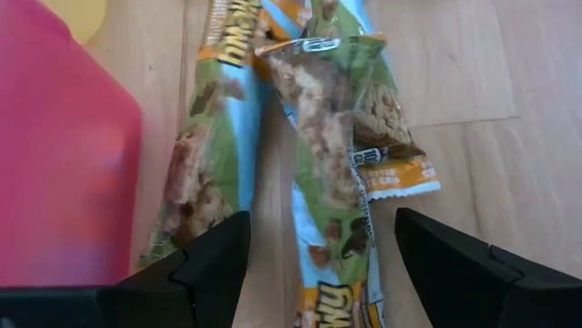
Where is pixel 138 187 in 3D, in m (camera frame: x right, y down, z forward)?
(-0.071, 0.009, 0.135)

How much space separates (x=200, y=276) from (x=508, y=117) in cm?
12.7

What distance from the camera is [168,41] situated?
15.2cm

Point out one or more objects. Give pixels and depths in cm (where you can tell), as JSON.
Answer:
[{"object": "red tray", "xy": [55, 156]}, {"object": "green-and-orange granola bar", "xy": [332, 197], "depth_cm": 9.5}]

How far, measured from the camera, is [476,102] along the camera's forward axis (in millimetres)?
121

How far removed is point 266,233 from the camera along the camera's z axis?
123mm

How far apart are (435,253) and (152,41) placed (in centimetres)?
16.2

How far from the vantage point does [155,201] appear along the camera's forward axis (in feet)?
0.44

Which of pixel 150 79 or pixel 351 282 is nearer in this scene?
pixel 351 282

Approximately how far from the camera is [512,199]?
11.1cm

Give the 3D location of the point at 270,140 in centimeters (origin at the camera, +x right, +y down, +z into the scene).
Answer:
(-1.0, -1.2, 13.1)

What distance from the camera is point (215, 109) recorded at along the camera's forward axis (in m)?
0.11

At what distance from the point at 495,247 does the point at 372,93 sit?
0.202 feet

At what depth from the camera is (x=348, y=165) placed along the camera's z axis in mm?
97

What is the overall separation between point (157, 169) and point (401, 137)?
107mm

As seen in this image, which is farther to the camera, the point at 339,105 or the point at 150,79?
the point at 150,79

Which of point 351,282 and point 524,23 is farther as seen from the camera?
point 524,23

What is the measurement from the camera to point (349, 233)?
0.09 meters
